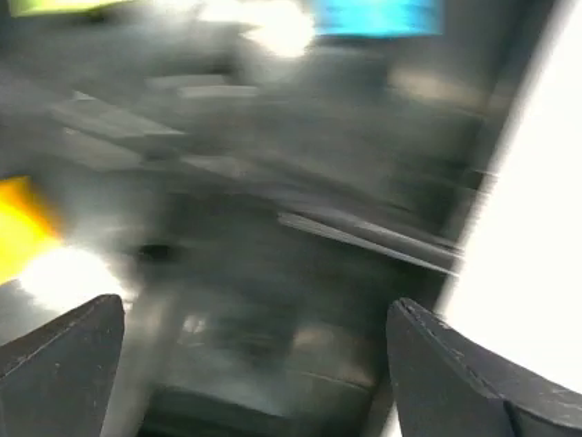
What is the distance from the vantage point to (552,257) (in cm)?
29.9

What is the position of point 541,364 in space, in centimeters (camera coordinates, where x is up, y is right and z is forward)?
(-8.4, 14.4, 31.1)

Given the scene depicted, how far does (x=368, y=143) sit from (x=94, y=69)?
13.4cm

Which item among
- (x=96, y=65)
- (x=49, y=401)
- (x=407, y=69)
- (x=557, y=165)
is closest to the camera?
(x=49, y=401)

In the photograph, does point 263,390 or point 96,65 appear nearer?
point 96,65

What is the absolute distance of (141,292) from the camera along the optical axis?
26.6 cm

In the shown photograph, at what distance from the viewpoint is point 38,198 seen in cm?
25.2

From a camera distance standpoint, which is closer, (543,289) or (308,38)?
(308,38)

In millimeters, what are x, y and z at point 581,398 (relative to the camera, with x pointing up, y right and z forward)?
(-27, 44, 81)

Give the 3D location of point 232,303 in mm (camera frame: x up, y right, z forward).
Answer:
(-44, -30, 274)

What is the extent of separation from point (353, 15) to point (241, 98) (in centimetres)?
6.2

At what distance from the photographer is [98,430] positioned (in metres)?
0.13

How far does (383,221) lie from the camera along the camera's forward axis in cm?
19.5

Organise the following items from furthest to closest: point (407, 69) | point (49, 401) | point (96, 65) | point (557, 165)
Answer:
point (557, 165)
point (407, 69)
point (96, 65)
point (49, 401)

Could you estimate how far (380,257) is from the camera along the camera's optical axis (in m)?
0.28

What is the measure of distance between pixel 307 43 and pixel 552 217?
6.30 inches

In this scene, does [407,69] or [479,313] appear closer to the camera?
[407,69]

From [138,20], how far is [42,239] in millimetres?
110

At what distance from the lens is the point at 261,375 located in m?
0.28

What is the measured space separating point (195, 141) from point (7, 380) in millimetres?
186

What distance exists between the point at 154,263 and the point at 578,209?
22.6cm

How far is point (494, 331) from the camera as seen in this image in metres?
0.30

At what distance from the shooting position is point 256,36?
0.25 meters
